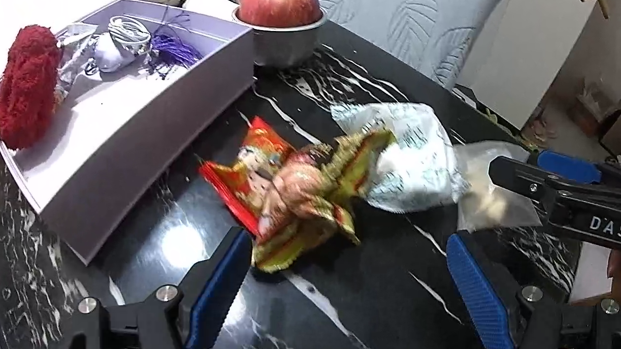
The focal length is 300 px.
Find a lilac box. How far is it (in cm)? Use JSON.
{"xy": [119, 131], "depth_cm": 13.9}
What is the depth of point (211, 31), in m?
0.257
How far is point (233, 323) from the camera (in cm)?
13.8
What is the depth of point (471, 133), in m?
0.289
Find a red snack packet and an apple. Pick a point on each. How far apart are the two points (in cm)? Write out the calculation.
Red snack packet: at (242, 184), depth ≈ 16.9 cm
Apple: at (272, 2), depth ≈ 24.0 cm
Gap in the image plane ≈ 15.2 cm
Depth gap = 24.0 - 16.9 = 7.1 cm
Distance = √(gap in the image plane² + depth gap²) = √(15.2² + 7.1²) = 16.8 cm
